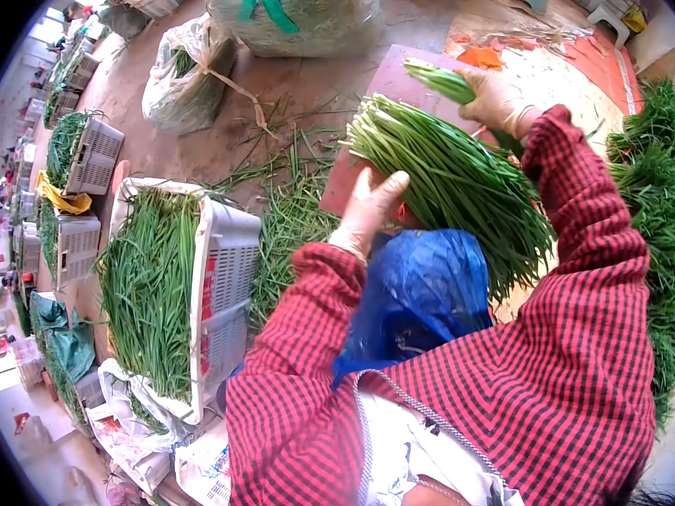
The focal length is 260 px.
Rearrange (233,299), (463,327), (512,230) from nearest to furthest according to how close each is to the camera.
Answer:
(463,327), (512,230), (233,299)

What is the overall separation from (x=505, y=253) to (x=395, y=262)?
8.95 inches

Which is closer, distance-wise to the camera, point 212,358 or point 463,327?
point 463,327

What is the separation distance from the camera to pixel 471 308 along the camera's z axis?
32.0 centimetres

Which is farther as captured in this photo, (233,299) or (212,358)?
(233,299)

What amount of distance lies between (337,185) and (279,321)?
301mm

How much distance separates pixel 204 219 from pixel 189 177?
616 millimetres

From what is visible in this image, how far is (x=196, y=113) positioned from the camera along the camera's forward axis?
0.795 m

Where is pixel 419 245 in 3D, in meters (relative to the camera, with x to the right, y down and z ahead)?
(0.113, -0.010, 0.346)

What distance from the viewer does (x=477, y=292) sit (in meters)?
0.318

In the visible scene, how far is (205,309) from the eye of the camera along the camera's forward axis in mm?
575

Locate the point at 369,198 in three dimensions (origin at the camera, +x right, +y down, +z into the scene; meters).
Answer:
(0.039, -0.068, 0.318)

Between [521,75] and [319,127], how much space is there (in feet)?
2.689

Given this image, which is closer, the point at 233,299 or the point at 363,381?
the point at 363,381

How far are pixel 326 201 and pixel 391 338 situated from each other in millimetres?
290

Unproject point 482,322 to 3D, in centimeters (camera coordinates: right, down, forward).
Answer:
(20.5, 10.0, 31.8)

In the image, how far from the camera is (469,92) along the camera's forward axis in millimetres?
257

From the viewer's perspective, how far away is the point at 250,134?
869 mm

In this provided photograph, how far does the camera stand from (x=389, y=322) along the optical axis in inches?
13.88

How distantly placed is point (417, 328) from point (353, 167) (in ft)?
1.041

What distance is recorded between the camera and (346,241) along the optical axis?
31.1 cm

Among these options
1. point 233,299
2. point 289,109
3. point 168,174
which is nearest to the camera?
point 233,299

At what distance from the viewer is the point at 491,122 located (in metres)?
0.237
